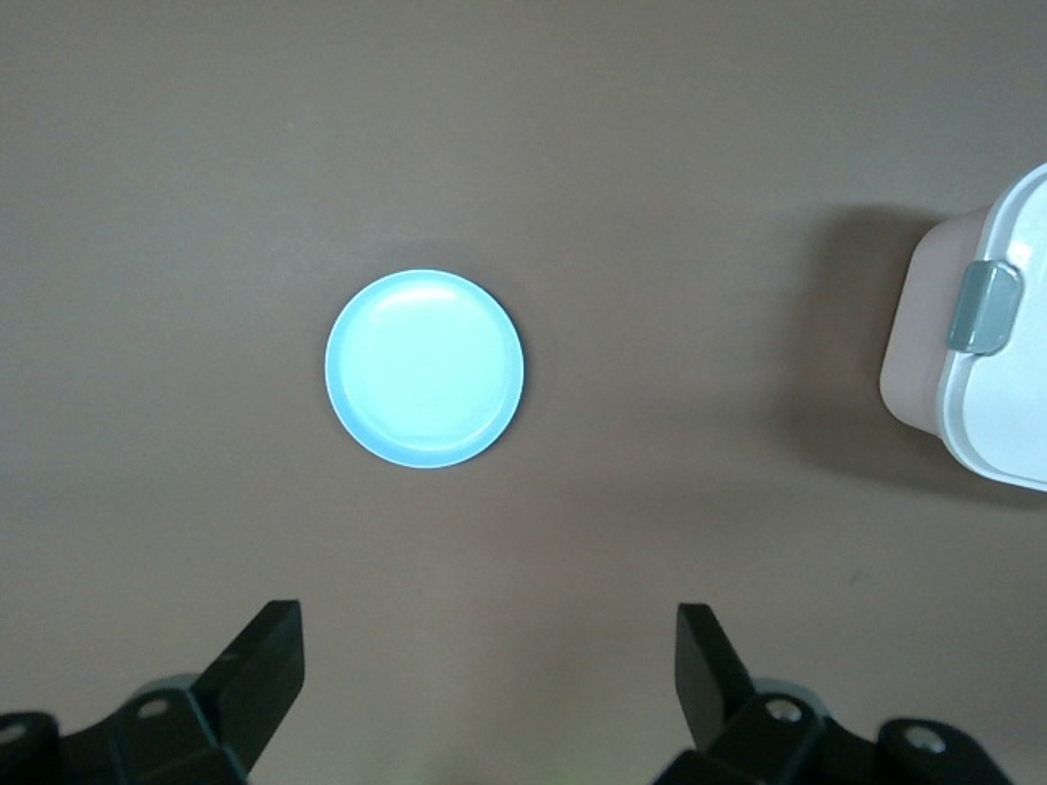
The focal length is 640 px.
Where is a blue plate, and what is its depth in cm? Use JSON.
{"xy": [422, 347], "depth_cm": 60.3}
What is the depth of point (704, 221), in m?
0.59
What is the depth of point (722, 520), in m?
0.63
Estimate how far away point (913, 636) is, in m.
0.64
